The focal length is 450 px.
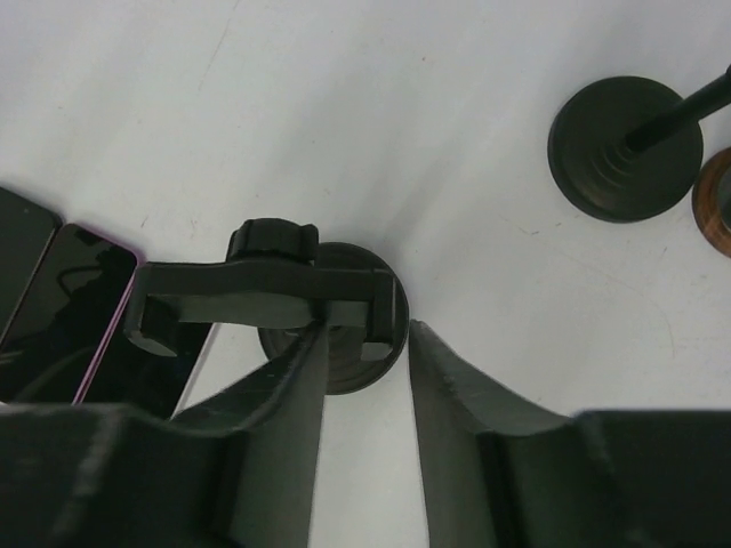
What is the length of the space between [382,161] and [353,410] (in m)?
0.19

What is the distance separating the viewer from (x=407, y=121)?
0.35m

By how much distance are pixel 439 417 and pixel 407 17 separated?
0.36 metres

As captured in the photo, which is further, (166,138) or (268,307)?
(166,138)

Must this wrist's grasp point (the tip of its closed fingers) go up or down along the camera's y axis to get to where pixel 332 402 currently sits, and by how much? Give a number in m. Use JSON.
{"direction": "down", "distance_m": 0.078}

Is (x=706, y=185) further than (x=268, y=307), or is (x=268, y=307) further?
(x=706, y=185)

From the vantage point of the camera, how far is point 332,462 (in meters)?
0.34

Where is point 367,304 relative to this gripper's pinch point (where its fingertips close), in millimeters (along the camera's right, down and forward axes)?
(0, -7, 7)

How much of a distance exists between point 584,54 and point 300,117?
0.751 feet

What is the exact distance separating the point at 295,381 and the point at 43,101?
0.40 meters

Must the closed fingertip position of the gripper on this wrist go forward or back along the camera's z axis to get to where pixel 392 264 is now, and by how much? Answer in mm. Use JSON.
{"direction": "forward", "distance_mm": 194}

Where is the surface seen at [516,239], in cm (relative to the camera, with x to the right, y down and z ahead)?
(11.2, -2.9, 34.2)

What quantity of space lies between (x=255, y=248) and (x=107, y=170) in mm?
272

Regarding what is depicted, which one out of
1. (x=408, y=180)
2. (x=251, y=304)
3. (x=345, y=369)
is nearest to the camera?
(x=251, y=304)

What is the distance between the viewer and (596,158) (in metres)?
0.33

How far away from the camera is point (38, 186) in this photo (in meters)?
0.35

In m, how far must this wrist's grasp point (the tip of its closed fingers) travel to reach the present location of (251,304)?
0.04

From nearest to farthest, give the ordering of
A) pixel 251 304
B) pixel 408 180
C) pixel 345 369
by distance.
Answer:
pixel 251 304 < pixel 345 369 < pixel 408 180

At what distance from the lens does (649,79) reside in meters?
0.33

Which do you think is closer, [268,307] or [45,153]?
[268,307]

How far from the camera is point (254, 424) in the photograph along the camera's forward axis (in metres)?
0.07

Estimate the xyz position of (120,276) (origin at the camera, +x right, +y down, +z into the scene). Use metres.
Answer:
(-0.192, 0.000, 0.340)

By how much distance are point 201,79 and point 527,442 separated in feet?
1.27

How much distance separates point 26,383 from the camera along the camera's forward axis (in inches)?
13.33

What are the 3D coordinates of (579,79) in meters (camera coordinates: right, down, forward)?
(0.164, -0.156, 0.348)

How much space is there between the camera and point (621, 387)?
33.5 centimetres

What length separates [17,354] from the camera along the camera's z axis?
340mm
